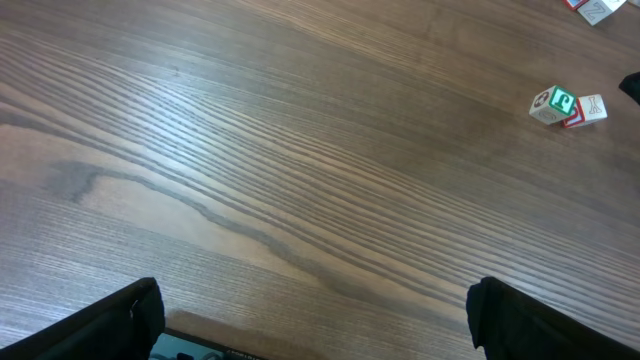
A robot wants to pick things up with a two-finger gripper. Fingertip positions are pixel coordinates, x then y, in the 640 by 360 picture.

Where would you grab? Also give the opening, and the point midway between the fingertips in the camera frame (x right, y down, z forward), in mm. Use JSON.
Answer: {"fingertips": [[545, 80], [574, 145]], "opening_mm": 88, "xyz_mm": [294, -84, 396]}

